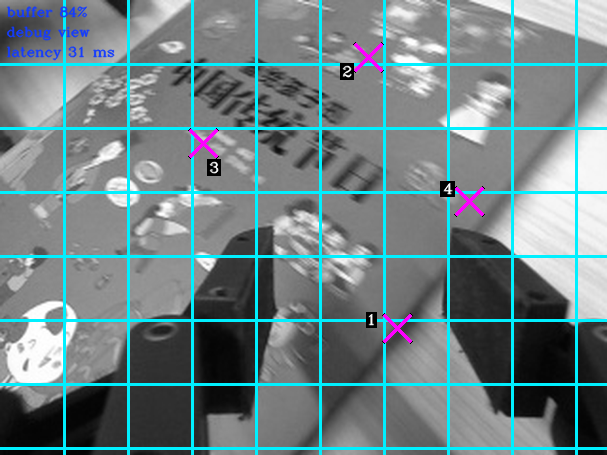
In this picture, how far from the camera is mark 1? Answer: Approximately 113 mm.
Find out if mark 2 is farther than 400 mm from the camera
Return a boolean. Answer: false
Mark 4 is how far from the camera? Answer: It's about 122 mm away.
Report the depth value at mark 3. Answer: The camera is 159 mm from mark 3.
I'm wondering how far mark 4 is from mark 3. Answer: 98 mm
